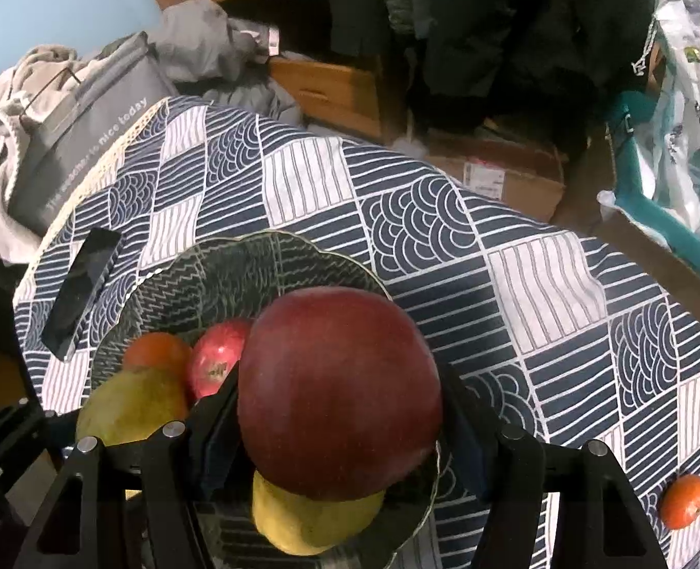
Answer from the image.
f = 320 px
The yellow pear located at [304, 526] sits 11 cm from the camera.
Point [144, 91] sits 34 cm from the camera.
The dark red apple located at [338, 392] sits 7 cm from the camera.
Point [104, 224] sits 29 cm from the camera.
